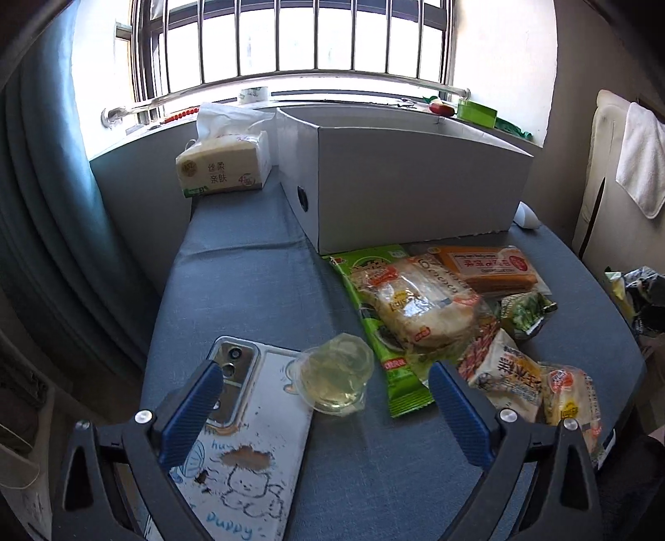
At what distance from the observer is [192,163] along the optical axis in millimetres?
306

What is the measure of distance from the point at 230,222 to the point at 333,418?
24.5cm

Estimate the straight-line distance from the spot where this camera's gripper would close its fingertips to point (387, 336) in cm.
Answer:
4.8

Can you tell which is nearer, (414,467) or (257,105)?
(414,467)

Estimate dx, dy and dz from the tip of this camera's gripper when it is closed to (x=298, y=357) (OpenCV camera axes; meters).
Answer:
(-0.018, 0.008, 0.025)

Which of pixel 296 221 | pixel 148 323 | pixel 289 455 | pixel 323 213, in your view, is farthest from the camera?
pixel 148 323

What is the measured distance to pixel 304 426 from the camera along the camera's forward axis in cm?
12.4

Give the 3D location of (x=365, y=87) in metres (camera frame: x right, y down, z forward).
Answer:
(0.145, -0.780, 0.760)

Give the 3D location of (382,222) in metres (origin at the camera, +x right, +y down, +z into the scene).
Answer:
(0.050, -0.061, 0.228)

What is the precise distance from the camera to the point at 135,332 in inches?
18.49

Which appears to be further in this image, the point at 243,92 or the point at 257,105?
the point at 243,92

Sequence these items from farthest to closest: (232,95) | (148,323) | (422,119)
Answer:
(232,95) > (148,323) > (422,119)

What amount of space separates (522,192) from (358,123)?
25.7cm

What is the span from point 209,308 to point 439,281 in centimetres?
17.9

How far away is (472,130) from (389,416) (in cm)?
40.7

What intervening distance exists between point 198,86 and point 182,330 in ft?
2.804

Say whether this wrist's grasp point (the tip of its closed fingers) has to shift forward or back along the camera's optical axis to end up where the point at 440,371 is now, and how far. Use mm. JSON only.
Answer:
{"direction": "back", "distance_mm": 34}

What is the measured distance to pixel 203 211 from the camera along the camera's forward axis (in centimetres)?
31.1

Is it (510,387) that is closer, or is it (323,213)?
(510,387)

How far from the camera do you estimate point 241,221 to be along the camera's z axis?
0.939 feet

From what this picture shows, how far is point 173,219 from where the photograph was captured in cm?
45.0

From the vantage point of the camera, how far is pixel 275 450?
0.113 metres

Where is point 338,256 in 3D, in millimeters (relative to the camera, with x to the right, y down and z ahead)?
(9, -28, 220)

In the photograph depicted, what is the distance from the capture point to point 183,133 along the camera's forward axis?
34.3 cm

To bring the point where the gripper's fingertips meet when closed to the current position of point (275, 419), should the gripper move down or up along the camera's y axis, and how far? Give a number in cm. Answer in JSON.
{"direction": "down", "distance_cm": 3.7}

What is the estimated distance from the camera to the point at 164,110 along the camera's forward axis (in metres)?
0.645

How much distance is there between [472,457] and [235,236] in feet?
0.905
